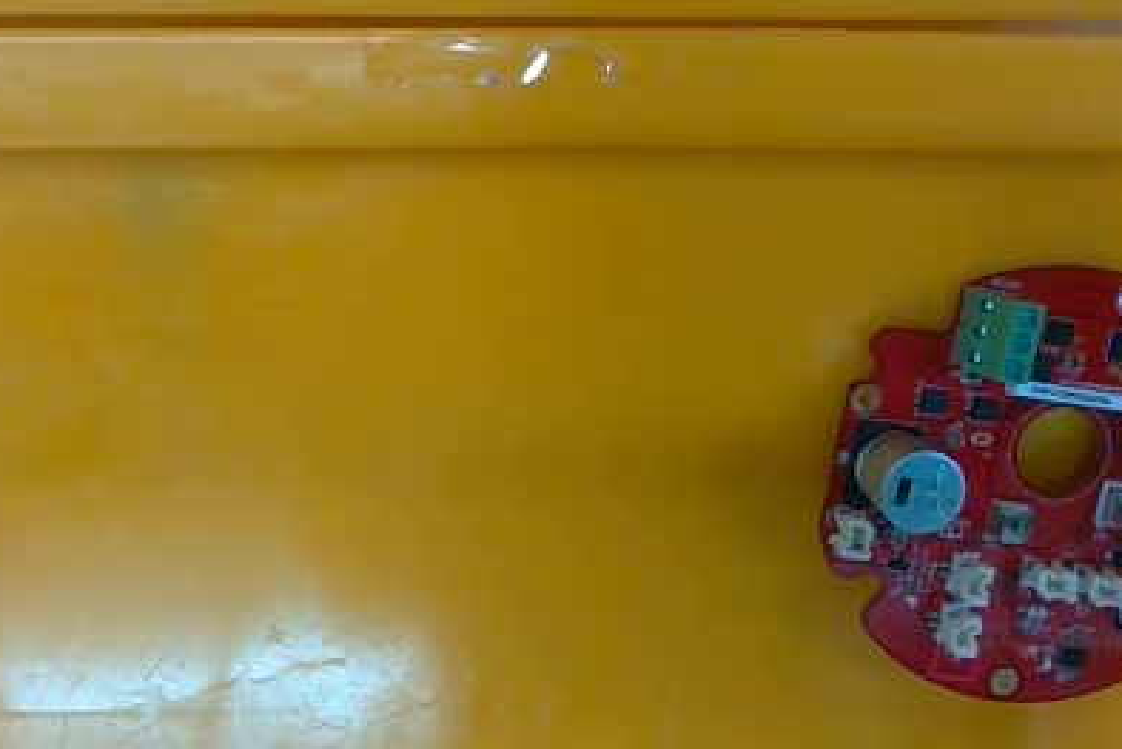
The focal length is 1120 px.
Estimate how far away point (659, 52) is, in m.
0.140
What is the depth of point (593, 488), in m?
0.231
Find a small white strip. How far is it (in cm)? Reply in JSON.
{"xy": [1063, 388], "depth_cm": 22.2}
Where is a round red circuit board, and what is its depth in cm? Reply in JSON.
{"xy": [1043, 482], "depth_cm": 22.8}
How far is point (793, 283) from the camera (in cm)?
21.9
